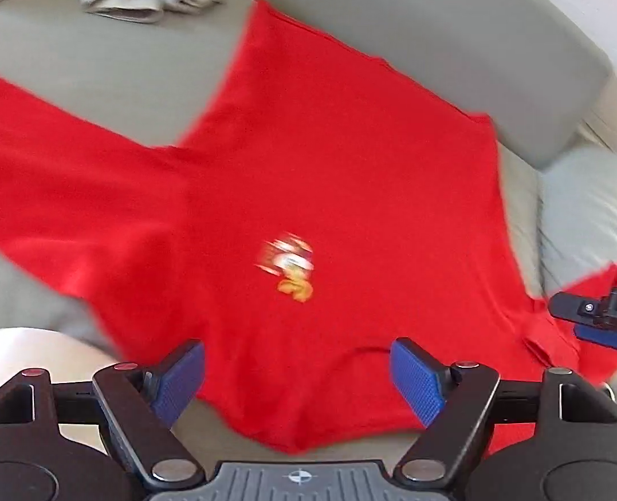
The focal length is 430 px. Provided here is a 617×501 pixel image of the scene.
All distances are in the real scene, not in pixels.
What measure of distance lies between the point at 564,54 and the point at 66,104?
70.6 centimetres

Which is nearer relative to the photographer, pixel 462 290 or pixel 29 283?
pixel 29 283

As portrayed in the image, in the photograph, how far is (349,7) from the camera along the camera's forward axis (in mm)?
577

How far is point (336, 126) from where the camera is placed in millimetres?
445

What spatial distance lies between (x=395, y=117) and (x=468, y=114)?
0.634 ft

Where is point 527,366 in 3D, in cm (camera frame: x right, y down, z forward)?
(20.0, 10.7, 34.4)

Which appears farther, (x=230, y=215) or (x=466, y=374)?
(x=230, y=215)

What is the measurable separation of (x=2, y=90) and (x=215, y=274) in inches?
9.53

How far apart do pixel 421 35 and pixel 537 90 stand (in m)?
0.214

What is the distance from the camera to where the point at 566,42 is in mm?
546

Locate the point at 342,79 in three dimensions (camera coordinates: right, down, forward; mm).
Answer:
(43, -214, 504)

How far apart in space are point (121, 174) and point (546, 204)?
58.6 cm

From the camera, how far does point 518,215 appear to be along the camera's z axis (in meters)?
0.531

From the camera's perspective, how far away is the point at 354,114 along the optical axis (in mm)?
472

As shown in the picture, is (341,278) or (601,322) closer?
(601,322)

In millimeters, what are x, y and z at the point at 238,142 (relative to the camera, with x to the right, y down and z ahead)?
(-62, -95, 365)

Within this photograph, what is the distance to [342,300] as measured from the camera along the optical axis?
30.5cm

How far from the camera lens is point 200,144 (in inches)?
13.12

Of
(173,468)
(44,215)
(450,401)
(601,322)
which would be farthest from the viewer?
(44,215)

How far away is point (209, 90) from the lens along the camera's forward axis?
0.394 m

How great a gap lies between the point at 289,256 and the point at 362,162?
168mm

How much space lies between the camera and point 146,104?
34.6 cm

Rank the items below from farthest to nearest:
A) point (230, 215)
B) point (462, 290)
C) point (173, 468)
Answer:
point (462, 290) > point (230, 215) > point (173, 468)
